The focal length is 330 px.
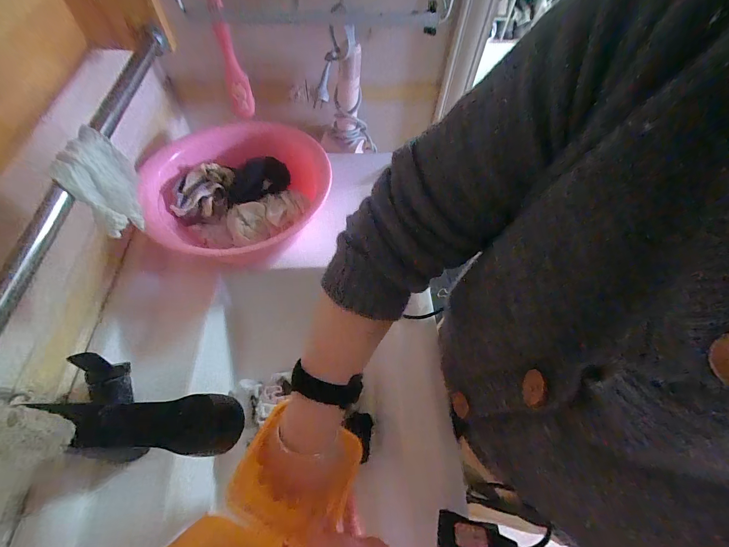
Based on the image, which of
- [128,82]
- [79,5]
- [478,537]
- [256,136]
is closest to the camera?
[478,537]

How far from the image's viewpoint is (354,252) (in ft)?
0.896

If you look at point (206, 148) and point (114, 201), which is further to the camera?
point (206, 148)

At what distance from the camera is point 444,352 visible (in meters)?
0.311

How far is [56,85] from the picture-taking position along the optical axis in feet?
1.199

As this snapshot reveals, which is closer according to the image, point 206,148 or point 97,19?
point 97,19

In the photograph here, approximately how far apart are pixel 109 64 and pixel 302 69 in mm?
319

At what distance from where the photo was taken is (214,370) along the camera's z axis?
51.7 centimetres

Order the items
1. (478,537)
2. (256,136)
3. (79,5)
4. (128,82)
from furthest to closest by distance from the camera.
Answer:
(256,136) → (128,82) → (79,5) → (478,537)

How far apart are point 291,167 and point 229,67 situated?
17.3 cm

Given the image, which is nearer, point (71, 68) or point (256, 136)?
point (71, 68)

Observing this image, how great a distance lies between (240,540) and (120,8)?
1.858 feet

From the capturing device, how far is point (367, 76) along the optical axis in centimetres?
65.9

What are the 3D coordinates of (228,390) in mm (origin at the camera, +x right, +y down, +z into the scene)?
(-220, 190, 527)

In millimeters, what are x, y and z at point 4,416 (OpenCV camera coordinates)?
(-222, 88, 201)

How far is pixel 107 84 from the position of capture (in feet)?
1.366

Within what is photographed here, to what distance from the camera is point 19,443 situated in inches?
8.15

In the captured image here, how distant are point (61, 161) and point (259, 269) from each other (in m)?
0.286

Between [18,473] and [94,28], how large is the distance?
1.541 feet

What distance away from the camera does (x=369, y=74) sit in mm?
659

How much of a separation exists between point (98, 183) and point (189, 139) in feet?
1.043

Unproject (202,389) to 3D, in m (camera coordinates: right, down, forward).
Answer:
(-0.249, 0.179, 0.502)

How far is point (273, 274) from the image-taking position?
1.774ft
